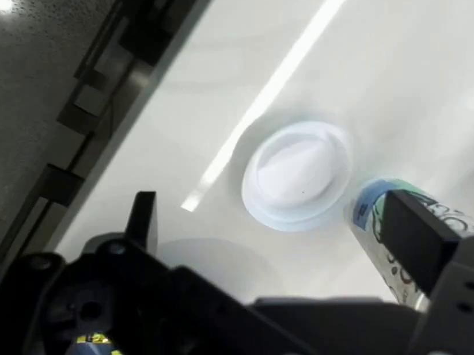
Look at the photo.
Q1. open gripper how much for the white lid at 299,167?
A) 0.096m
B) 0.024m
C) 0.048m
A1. A

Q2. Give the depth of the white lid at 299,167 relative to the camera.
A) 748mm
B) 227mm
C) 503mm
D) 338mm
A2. D

